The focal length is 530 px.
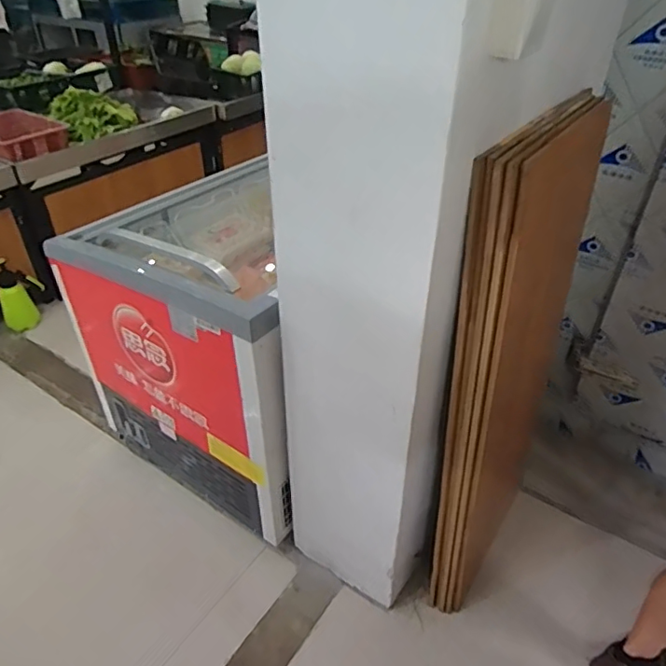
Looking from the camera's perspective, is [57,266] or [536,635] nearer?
[536,635]

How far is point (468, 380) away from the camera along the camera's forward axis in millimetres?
1020

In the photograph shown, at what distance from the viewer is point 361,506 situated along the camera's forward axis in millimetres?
1319

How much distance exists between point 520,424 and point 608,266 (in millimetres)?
597

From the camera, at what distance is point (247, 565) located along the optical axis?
1.559 m

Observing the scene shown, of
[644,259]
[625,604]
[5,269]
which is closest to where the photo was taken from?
[625,604]

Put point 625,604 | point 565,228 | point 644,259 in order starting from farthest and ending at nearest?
1. point 644,259
2. point 625,604
3. point 565,228

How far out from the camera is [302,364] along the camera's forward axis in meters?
1.201

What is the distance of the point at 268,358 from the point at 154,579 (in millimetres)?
856

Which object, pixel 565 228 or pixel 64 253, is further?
pixel 64 253

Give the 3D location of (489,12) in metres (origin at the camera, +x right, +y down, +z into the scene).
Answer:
(0.189, -0.388, 0.645)

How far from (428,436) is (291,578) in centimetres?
71.6

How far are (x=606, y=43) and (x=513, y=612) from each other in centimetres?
145.6

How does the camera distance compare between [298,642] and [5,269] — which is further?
[5,269]

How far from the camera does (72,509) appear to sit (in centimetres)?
182.9

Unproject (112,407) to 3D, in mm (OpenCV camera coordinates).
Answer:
(-769, 259, 1855)

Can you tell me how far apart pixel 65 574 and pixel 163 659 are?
0.465 metres

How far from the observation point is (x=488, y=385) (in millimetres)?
1022

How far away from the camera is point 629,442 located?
1832 mm

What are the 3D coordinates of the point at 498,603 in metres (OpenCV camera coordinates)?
(0.462, 0.754, 1.485)

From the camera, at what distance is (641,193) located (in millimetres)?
1473

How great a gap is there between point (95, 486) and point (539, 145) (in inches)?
70.21

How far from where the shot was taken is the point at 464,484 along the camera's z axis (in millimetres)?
1186
